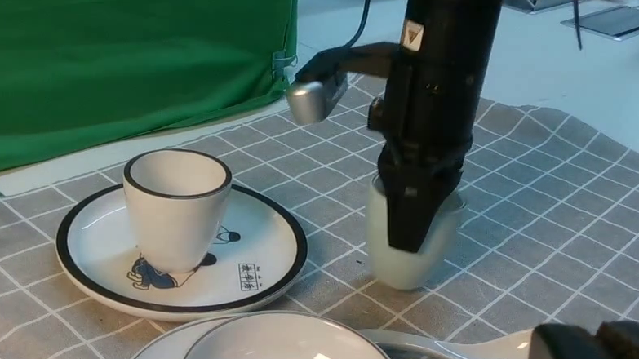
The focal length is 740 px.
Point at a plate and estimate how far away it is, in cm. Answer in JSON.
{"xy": [246, 272], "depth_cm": 56.9}
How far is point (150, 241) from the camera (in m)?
0.531
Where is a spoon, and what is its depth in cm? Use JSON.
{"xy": [493, 358], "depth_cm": 51.8}
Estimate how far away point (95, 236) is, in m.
0.572
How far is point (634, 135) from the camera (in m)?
0.952
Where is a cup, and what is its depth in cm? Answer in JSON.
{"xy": [178, 179], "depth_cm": 54.8}
